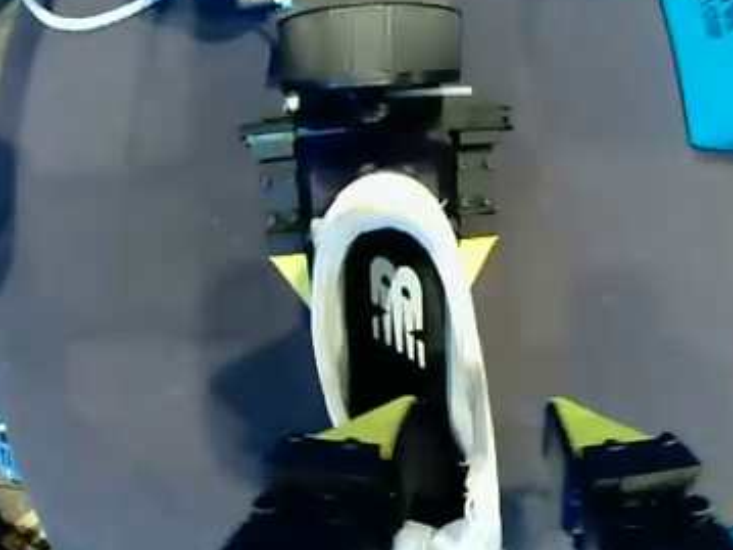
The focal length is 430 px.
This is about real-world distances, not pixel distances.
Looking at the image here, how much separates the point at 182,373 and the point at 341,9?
9.86 inches

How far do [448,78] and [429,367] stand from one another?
151 millimetres

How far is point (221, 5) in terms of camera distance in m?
0.267

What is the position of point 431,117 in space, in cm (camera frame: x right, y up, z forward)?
(2.8, 7.3, 19.0)

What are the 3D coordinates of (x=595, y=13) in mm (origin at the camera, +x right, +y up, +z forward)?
(171, 212, 262)

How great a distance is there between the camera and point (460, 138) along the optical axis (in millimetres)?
198

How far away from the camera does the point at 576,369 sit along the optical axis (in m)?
0.273

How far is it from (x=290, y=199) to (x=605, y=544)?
0.649ft

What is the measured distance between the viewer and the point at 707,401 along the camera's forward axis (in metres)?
0.273

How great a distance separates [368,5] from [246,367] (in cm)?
23.0

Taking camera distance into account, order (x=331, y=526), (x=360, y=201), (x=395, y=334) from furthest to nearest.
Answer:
(x=395, y=334) > (x=360, y=201) > (x=331, y=526)

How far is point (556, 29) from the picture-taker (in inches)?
10.37

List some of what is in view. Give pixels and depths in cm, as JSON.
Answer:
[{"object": "insole", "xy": [397, 324], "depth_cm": 23.4}]

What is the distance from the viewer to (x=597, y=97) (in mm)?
265

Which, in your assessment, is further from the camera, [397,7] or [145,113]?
[145,113]

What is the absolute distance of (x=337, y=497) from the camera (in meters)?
0.085

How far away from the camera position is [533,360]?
0.897 ft

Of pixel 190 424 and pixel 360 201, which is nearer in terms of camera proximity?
pixel 360 201
